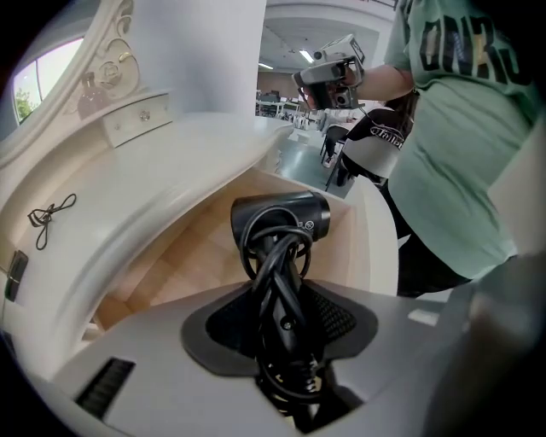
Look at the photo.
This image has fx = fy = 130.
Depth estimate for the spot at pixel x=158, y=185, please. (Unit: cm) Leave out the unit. 9.8
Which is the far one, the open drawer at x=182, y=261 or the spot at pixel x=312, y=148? spot at pixel x=312, y=148
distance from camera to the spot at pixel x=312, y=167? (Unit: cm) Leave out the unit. 195.9
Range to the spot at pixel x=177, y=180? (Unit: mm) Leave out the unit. 107
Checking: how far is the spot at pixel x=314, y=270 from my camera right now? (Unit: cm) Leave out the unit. 19.1
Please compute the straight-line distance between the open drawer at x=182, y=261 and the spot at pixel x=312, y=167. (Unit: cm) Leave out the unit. 212.6
